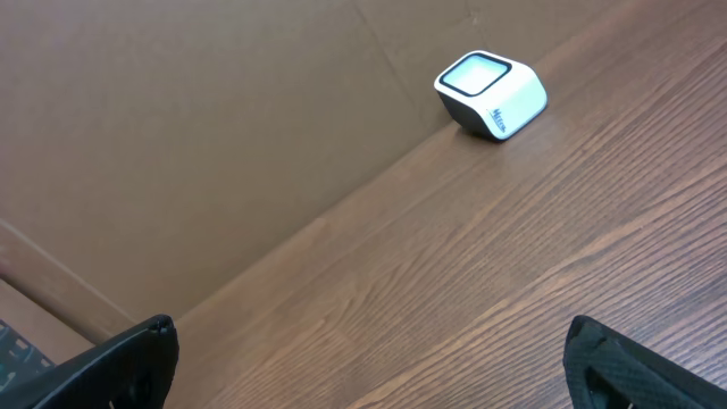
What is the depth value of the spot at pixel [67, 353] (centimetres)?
around 69.8 centimetres
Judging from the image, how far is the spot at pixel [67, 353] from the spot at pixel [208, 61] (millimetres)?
around 620 millimetres
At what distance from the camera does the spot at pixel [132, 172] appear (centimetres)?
around 60.1 centimetres
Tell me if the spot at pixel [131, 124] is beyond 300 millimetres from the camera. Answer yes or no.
yes
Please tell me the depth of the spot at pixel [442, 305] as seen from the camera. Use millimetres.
around 327 millimetres
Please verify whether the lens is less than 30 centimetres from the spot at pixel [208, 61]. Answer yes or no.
no
